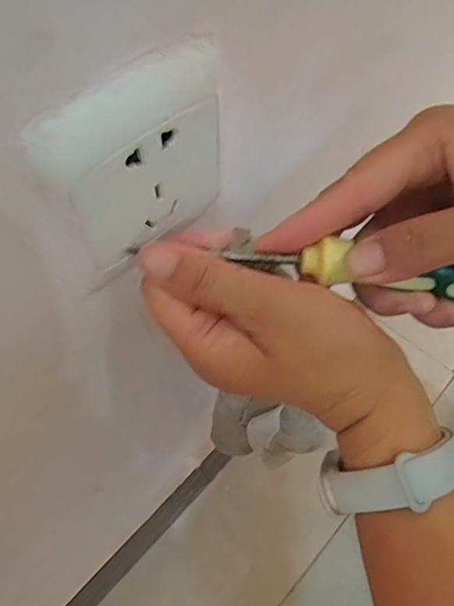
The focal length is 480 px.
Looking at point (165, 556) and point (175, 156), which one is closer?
point (175, 156)

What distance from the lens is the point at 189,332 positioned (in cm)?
19.7

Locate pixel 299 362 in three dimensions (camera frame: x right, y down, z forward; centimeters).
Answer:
(2.7, 2.2, 18.0)

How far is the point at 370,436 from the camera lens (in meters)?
0.190

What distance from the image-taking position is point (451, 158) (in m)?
0.180

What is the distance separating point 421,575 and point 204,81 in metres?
0.199

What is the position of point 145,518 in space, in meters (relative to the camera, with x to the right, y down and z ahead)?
(-0.084, 0.223, 0.497)

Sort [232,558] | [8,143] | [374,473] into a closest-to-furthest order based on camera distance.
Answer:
[8,143], [374,473], [232,558]

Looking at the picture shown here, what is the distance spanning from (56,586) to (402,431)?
413 millimetres

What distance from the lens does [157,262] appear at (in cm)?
19.5

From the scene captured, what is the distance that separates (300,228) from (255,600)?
51.6 centimetres

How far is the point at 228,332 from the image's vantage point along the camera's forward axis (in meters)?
0.192

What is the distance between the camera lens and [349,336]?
0.184 m

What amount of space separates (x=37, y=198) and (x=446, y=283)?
15.8 centimetres

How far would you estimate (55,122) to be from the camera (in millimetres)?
150

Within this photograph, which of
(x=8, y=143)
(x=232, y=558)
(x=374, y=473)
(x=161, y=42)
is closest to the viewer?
(x=8, y=143)

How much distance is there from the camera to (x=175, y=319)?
7.86 inches

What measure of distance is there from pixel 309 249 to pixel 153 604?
20.65 inches

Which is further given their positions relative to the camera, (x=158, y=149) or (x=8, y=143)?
(x=158, y=149)

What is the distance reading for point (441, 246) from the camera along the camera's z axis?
0.170 m

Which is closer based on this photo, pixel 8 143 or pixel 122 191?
pixel 8 143

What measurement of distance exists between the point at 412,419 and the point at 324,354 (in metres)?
0.045

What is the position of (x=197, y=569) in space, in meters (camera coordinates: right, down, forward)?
(-0.035, 0.317, 0.571)
